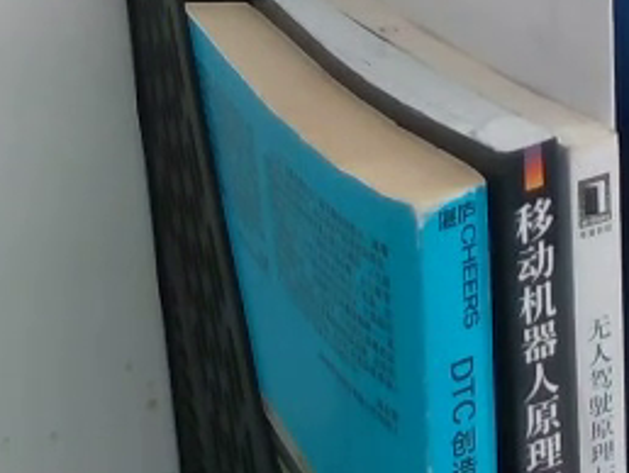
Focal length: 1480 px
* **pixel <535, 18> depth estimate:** 36 cm
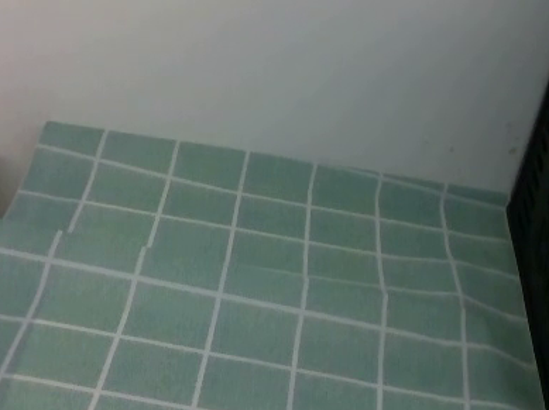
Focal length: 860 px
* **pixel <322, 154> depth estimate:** 69 cm
